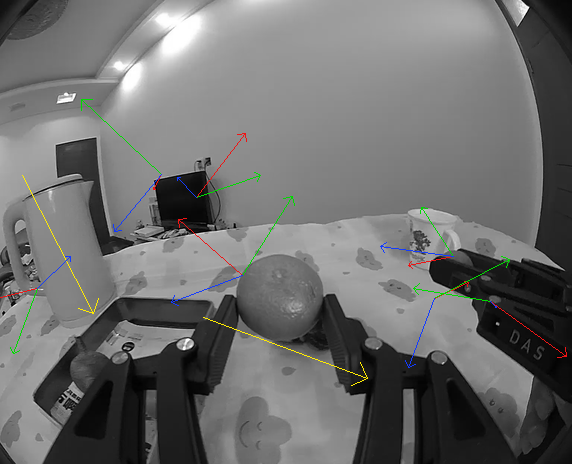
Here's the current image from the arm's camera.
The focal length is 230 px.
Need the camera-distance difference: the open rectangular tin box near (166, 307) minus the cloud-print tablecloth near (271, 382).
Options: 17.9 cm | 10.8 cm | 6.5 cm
6.5 cm
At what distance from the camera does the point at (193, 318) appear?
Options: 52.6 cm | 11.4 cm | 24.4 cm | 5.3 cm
24.4 cm
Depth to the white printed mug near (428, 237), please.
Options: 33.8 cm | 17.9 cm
33.8 cm
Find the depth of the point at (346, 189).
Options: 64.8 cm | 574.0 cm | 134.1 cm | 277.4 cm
134.1 cm
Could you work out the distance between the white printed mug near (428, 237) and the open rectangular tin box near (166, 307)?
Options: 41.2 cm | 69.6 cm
41.2 cm
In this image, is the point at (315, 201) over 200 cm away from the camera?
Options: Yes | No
No
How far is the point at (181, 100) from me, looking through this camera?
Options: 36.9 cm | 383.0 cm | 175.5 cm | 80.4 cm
175.5 cm
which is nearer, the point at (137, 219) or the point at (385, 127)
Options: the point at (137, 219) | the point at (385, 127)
the point at (385, 127)
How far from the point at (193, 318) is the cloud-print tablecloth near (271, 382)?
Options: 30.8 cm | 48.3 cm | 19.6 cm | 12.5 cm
12.5 cm
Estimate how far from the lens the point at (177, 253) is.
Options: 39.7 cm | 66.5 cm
39.7 cm
